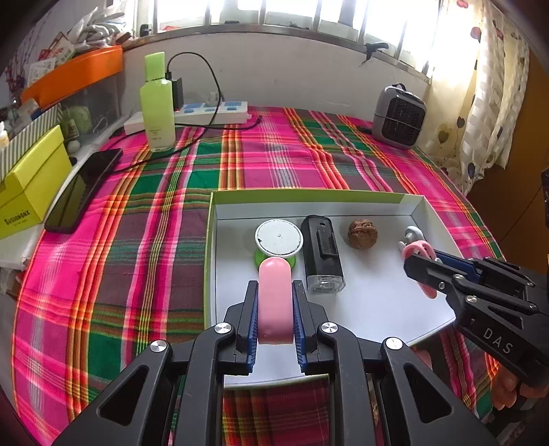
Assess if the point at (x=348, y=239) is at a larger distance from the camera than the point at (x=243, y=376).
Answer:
yes
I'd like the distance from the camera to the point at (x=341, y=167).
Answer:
about 11.3 in
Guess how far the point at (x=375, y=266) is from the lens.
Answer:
about 7.1 in
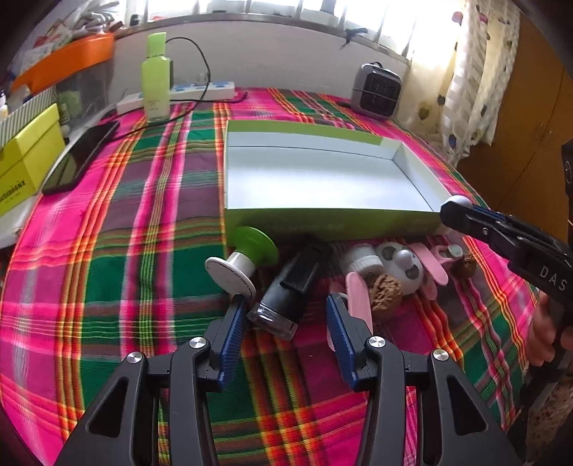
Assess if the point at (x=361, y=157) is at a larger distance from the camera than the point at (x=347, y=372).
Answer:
yes
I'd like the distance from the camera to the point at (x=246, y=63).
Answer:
about 17.7 in
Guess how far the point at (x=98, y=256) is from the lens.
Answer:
about 4.9 in
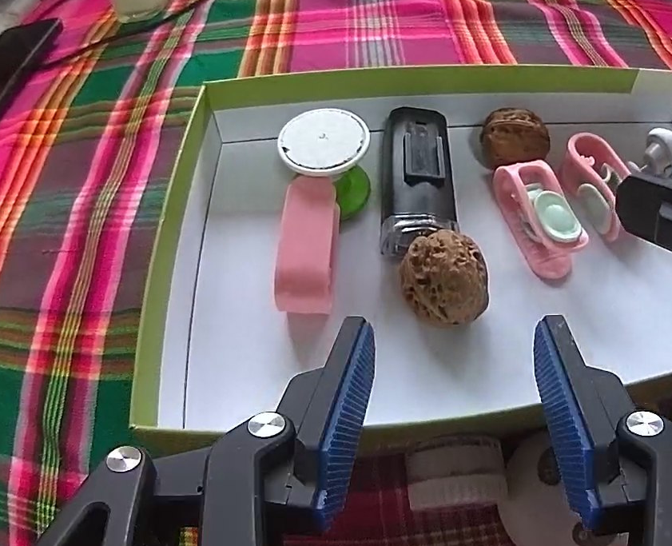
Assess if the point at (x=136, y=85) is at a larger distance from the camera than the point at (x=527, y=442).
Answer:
yes
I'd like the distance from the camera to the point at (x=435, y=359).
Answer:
about 6.3 in
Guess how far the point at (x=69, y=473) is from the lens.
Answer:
about 5.9 in
